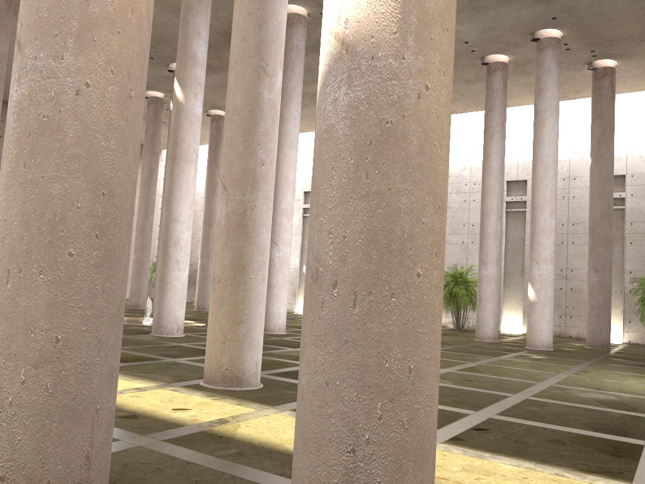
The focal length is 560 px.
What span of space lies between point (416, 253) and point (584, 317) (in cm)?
2484

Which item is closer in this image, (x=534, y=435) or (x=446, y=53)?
(x=446, y=53)

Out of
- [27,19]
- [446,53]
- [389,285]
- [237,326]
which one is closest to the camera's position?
[389,285]

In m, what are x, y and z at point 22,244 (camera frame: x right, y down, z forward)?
(-1.70, 0.01, 3.17)

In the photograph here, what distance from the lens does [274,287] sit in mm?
17302

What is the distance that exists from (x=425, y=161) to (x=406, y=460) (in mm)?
1544

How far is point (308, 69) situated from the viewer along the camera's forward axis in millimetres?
23115

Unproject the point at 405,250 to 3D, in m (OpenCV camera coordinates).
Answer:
(0.43, 0.04, 2.89)

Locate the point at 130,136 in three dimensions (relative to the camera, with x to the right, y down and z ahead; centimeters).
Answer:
(-121, -67, 354)

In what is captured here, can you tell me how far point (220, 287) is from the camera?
7704mm

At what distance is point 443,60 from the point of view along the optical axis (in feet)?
10.1

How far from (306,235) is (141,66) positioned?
3021cm

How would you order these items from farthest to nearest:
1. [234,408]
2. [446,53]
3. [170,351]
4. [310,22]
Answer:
1. [310,22]
2. [170,351]
3. [234,408]
4. [446,53]

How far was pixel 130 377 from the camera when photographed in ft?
26.2

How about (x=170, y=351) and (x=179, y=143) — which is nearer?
(x=170, y=351)

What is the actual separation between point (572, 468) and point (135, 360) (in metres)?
7.18

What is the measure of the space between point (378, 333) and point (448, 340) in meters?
17.0

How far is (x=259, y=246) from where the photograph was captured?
7.82 metres

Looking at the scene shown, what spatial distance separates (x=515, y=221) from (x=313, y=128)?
39.7ft

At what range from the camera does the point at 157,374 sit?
835 centimetres

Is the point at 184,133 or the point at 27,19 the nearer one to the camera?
the point at 27,19

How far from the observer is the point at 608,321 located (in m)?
19.8

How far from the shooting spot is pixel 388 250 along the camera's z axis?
9.41 feet
